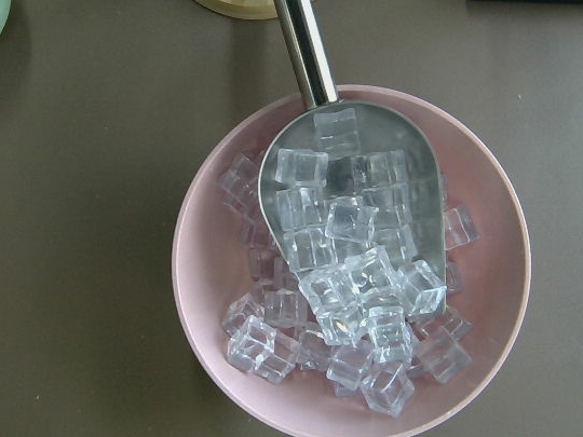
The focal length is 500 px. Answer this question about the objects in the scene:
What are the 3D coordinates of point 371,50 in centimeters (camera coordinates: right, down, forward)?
(6.0, -12.7, 37.9)

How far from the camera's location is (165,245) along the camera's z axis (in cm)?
36.5

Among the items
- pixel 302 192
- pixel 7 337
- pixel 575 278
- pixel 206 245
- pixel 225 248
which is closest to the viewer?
pixel 302 192

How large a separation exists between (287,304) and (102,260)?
148 millimetres

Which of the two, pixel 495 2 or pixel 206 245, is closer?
pixel 206 245

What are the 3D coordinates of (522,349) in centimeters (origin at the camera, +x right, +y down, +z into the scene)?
(17.2, 9.8, 37.7)

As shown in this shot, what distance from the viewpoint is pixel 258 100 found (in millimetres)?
374

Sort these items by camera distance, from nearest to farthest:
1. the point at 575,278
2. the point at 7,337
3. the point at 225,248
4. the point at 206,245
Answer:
the point at 206,245
the point at 225,248
the point at 7,337
the point at 575,278

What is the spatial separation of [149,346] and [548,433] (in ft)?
0.993

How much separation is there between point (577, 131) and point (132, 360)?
375mm

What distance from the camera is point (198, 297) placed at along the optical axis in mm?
291

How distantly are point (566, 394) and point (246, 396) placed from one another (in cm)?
25.3

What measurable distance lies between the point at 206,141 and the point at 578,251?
0.291 meters

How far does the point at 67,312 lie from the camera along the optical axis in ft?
1.178

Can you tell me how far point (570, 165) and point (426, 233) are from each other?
0.174m

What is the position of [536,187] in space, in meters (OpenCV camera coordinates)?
(0.184, -0.024, 0.382)

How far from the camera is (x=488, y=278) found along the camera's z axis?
0.312 meters

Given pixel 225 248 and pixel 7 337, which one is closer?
pixel 225 248

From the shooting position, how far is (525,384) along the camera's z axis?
0.376 metres

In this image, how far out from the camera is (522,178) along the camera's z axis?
15.03 inches

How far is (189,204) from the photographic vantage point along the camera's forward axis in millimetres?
271

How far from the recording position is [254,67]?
37.4 centimetres

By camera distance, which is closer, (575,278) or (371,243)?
(371,243)
